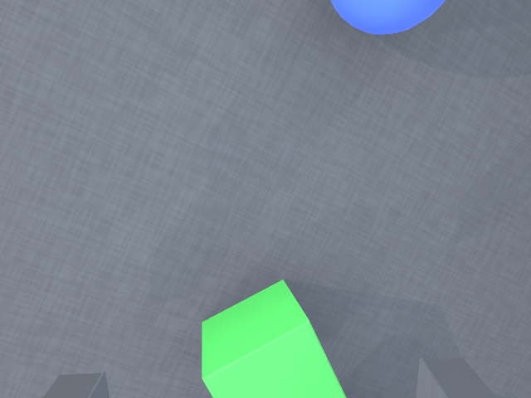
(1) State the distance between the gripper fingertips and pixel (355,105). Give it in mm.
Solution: 106 mm from the fingertips.
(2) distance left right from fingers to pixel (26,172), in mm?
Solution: About 81 mm to the left, I think.
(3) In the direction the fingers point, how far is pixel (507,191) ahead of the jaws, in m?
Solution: 0.060 m ahead.
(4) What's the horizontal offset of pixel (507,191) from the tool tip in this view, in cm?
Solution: Estimate: 11.0 cm to the right.
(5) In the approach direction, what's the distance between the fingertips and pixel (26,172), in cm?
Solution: Still 3.2 cm.
